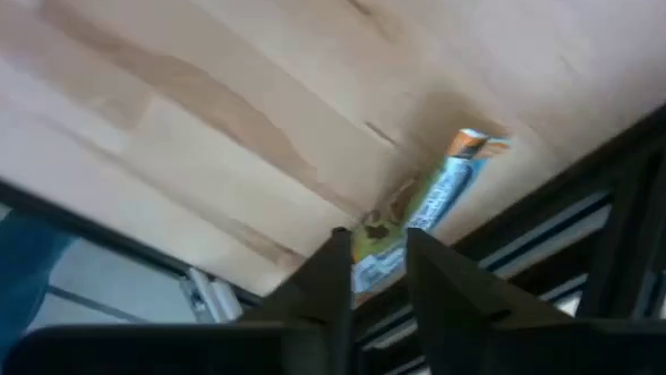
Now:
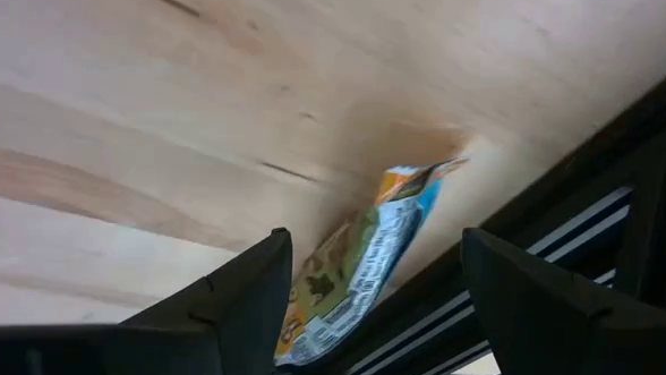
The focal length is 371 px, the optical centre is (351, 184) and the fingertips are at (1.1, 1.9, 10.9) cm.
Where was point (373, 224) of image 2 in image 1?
[440, 169]
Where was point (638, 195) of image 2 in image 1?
[616, 197]
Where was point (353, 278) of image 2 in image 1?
[412, 217]
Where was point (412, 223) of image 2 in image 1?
[463, 182]
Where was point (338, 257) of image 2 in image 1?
[401, 203]
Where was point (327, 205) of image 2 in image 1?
[397, 166]
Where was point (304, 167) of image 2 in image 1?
[392, 131]
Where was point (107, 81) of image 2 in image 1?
[295, 42]
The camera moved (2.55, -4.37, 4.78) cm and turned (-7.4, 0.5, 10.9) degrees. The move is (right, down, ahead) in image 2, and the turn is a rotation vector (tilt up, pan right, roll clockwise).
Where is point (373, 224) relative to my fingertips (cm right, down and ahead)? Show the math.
In image 1: (440, 169)
Lens distortion: small
Corrected for the turn = (440, 169) rotated by (7.4, -0.5, -10.9) degrees = (429, 104)
Shift in y = 104 − 224 = -120 px
Pixels from centre = 104 − 184 = -80 px
Depth = (focal length × move down − pixels from centre × move ahead) ÷ shift = (371 × (-4.37) − (-80) × 4.78) ÷ (-120) = (-1621.27 − (-382.4)) ÷ (-120) = -1238.87 ÷ (-120) = 10.3 cm
Right of the camera = (x − centre x) × depth ÷ focal length = (373 − 351) × 10.3 ÷ 371 = 0.6 cm
Down from the camera = (y − centre y) × depth ÷ focal length = (224 − 184) × 10.3 ÷ 371 = 1.1 cm
From the fingertips = (right, down, depth) − fingertips = (0.6, 1.1, 10.3) − (1.1, 1.9, 10.9) = (-0.5, -0.8, -0.6) cm
Between the fingers? yes
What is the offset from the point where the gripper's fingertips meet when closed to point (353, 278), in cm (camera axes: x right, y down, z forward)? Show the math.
In image 1: (412, 217)
Lens distortion: small
Corrected for the turn = (412, 217) rotated by (7.4, -0.5, -10.9) degrees = (409, 157)
Shift in y = 157 − 278 = -121 px
Pixels from centre = 157 − 184 = -27 px
Depth = (focal length × move down − pixels from centre × move ahead) ÷ shift = (371 × (-4.37) − (-27) × 4.78) ÷ (-121) = (-1621.27 − (-129.06)) ÷ (-121) = -1492.21 ÷ (-121) = 12.3 cm
Right of the camera = (x − centre x) × depth ÷ focal length = (353 − 351) × 12.3 ÷ 371 = 0.1 cm
Down from the camera = (y − centre y) × depth ÷ focal length = (278 − 184) × 12.3 ÷ 371 = 3.1 cm
From the fingertips = (right, down, depth) − fingertips = (0.1, 3.1, 12.3) − (1.1, 1.9, 10.9) = (-1.0, 1.2, 1.4) cm
Between the fingers? maybe
